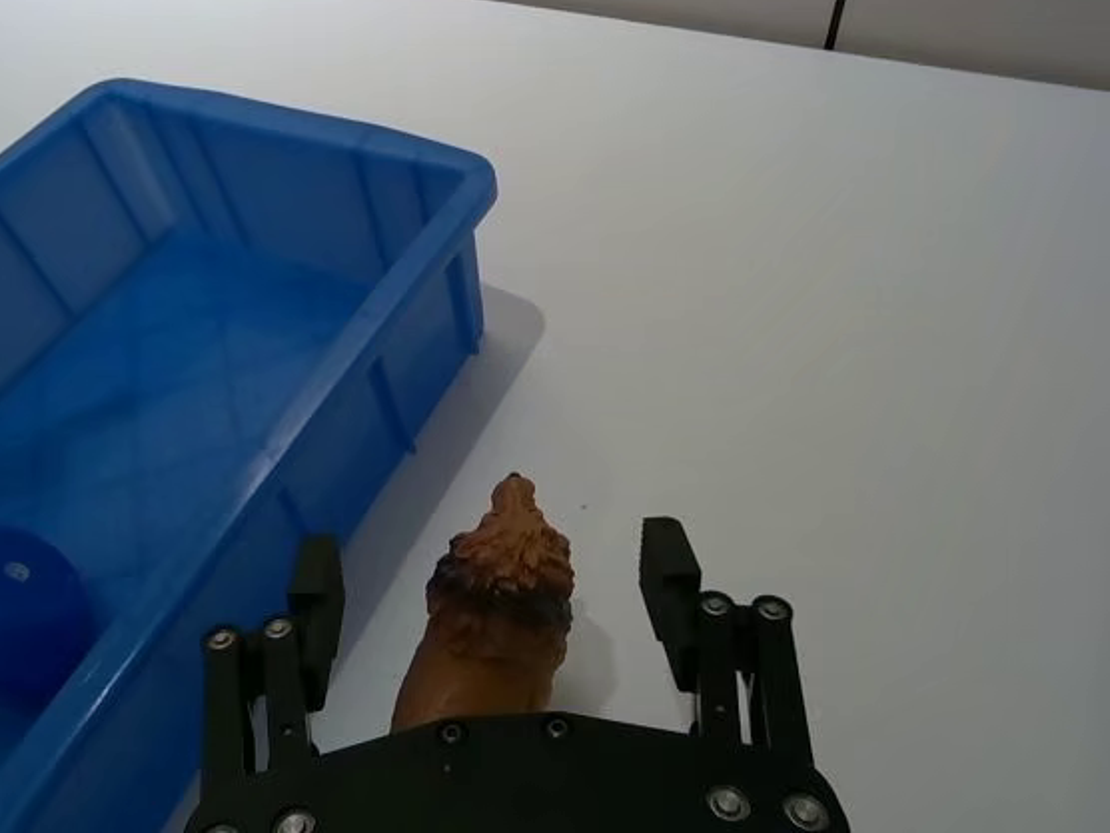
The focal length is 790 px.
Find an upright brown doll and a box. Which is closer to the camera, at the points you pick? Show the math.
Upright brown doll: at (490, 644), depth ≈ 16.4 cm
Box: at (294, 134), depth ≈ 27.0 cm
Comparison: 16.4 < 27.0
Closer to the camera: upright brown doll
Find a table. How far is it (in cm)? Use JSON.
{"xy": [831, 276], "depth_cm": 29.3}
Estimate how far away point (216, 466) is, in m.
0.268
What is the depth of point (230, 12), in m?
0.485
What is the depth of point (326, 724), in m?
0.214
